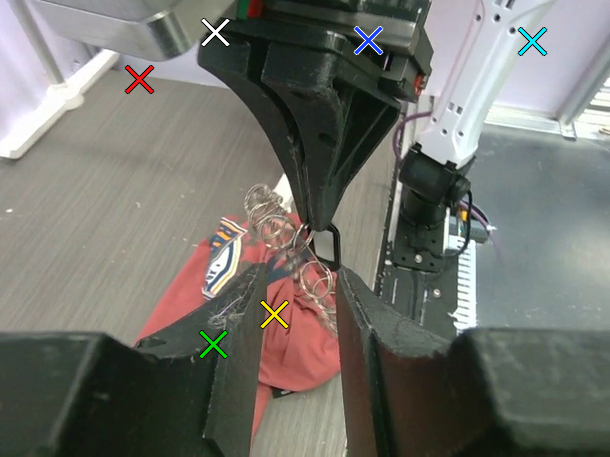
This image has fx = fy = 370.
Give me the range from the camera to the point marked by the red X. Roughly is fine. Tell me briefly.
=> Roughly 80 cm.
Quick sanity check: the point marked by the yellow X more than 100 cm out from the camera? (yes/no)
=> No.
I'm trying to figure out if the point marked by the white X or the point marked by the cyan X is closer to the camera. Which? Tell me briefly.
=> The point marked by the white X is nearer.
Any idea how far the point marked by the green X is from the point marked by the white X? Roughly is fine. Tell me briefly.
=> I get 10 cm.
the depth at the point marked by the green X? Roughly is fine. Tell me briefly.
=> Roughly 7 cm from the viewpoint.
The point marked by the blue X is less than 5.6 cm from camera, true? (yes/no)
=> No.
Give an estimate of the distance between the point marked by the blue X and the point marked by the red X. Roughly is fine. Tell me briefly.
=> Approximately 84 cm.
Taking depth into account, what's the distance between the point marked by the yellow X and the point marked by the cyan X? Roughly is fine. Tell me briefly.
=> Close to 62 cm.
